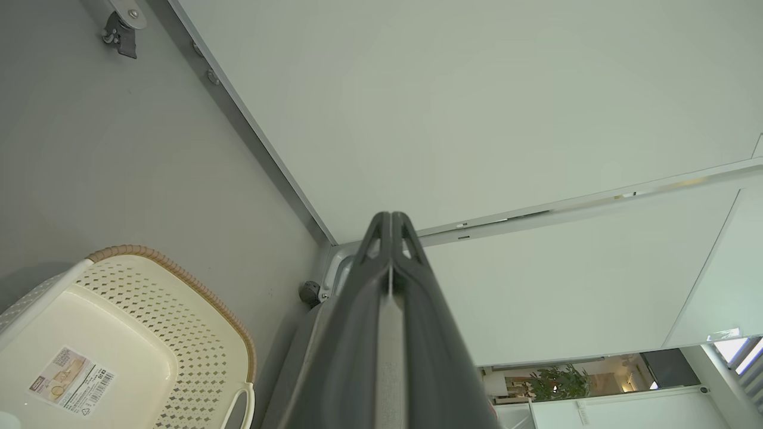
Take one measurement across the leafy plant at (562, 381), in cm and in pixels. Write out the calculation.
Real size ≈ 81.5 cm
Opposite edges: (529, 386), (588, 379)
Size in pixels = √((588 - 529)² + (386 - 379)²) = 59 px
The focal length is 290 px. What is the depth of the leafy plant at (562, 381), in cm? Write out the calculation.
Distance = focal length × real size / size in pixels = 290 × 81.5 / 59 = 400.6 cm
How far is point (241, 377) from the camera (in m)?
0.44
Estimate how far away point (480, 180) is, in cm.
76.1
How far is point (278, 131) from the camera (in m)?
0.71
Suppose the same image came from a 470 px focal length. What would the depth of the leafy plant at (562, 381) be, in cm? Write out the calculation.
Distance = focal length × real size / size in pixels = 470 × 81.5 / 59 = 649.2 cm
